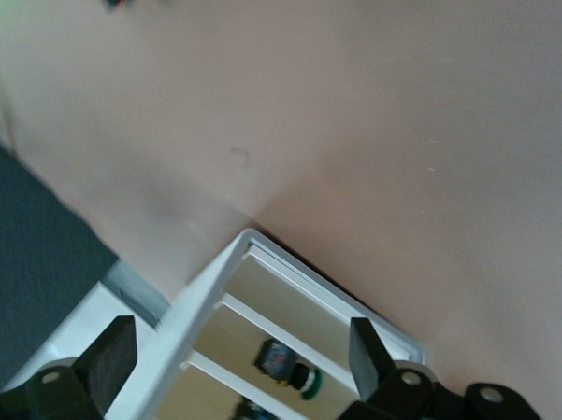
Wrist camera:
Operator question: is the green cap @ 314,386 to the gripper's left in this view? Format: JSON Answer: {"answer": false}
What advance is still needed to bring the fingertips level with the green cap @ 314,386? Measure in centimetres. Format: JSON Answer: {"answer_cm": 23.9}
